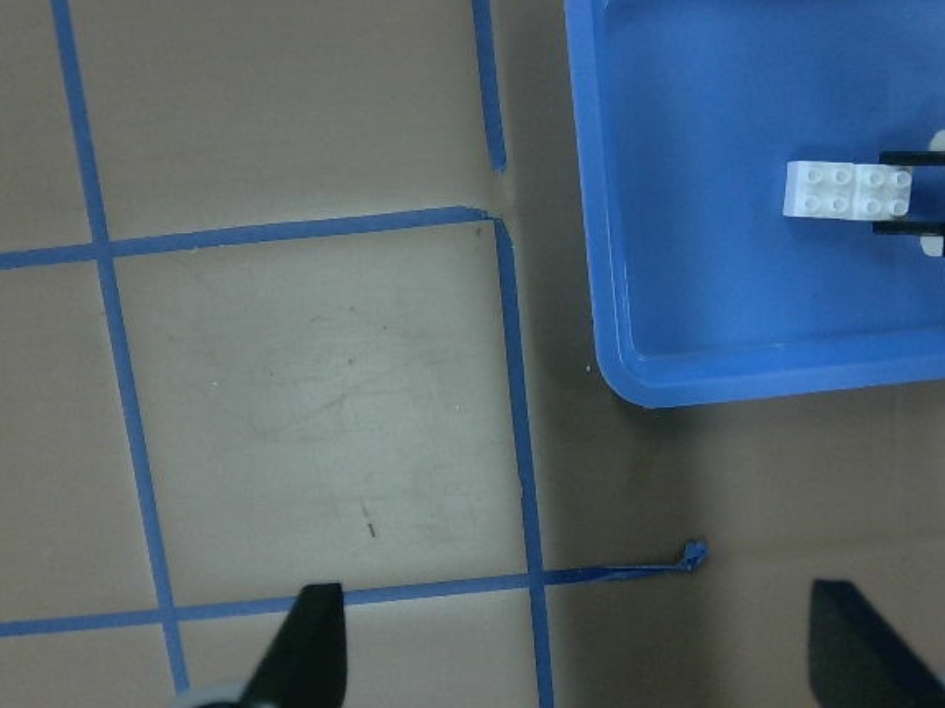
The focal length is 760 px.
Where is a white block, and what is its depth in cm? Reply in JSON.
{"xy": [848, 191], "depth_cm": 44.1}
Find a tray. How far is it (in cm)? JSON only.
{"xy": [738, 50], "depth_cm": 44.8}
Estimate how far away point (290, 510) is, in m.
0.489
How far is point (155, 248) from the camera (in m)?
0.462
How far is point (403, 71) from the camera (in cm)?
44.8
